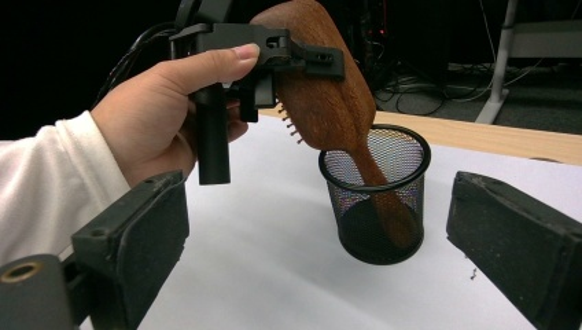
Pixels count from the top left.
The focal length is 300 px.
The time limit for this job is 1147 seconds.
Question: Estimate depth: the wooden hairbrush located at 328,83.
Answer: 245 millimetres.

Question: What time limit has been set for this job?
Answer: The time limit is 1147 seconds.

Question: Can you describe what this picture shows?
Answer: A hand in a white sleeve uses a black gripping device to hold a wooden brush with its handle in a black mesh holder on a white surface.

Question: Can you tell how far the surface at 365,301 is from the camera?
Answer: 250 millimetres.

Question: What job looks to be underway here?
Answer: Moving a hairbrush at a mesh holder

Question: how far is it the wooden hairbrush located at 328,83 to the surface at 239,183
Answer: 227 millimetres.

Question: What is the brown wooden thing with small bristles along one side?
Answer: Hairbrush

